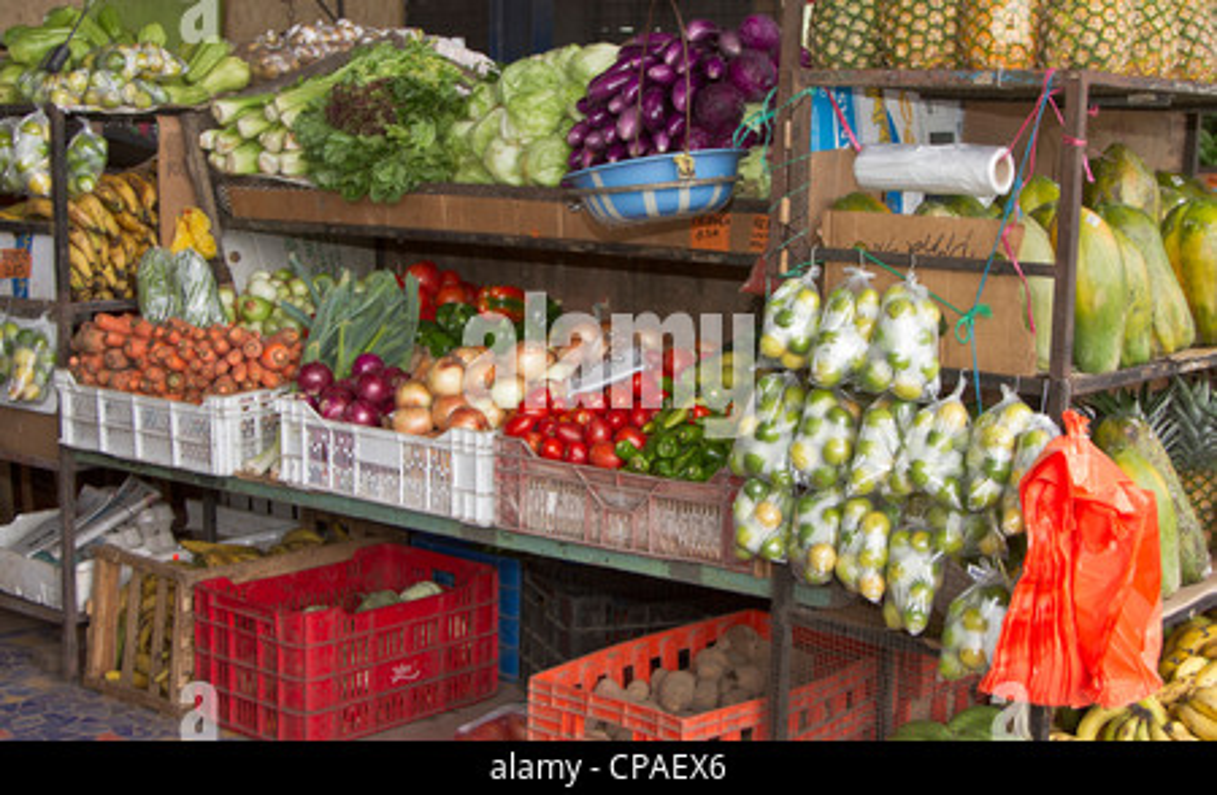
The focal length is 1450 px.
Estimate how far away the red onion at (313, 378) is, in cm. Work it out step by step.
Edges: (296, 379), (334, 379)
Physical span: about 13.4 cm
Apparent span = 334 - 296 = 38 px
Distance = focal length * physical span / apparent span = 1450 * 13.4 / 38 = 511.3 cm
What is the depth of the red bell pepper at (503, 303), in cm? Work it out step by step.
Edges: (476, 294), (524, 307)
Physical span: about 20.0 cm
Apparent span = sqrt((524 - 476)^2 + (307 - 294)^2) = 50 px
Distance = focal length * physical span / apparent span = 1450 * 20.0 / 50 = 580.0 cm
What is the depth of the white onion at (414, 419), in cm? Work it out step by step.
Edges: (390, 422), (433, 422)
Physical span: about 14.1 cm
Apparent span = 433 - 390 = 43 px
Distance = focal length * physical span / apparent span = 1450 * 14.1 / 43 = 475.5 cm
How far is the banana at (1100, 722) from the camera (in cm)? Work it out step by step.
Edges: (1082, 740), (1119, 706)
Physical span: about 13.9 cm
Apparent span = sqrt((1119 - 1082)^2 + (740 - 706)^2) = 50 px
Distance = focal length * physical span / apparent span = 1450 * 13.9 / 50 = 403.1 cm
